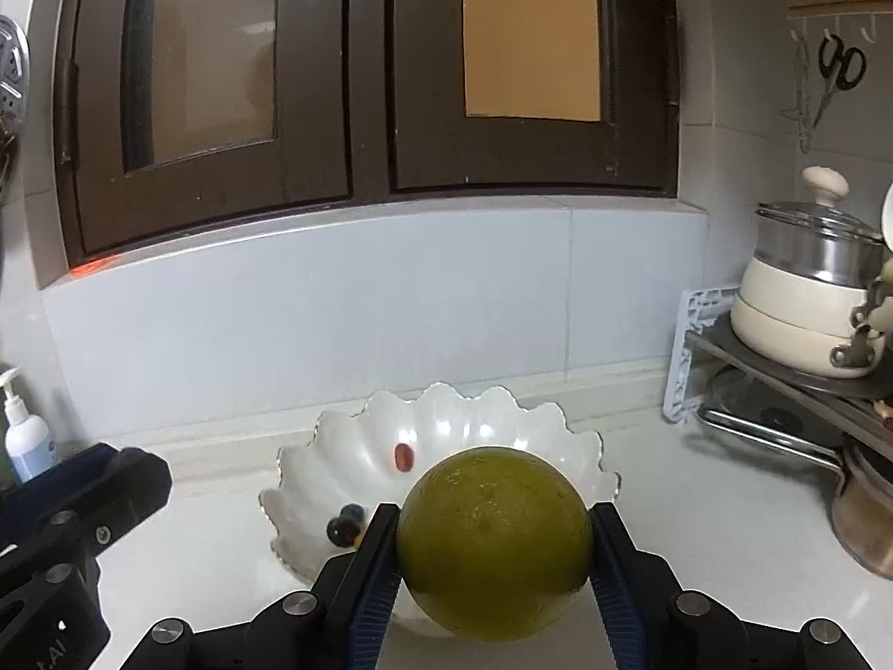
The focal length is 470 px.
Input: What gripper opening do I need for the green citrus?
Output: 0.044 meters.
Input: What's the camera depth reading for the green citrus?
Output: 0.092 meters.
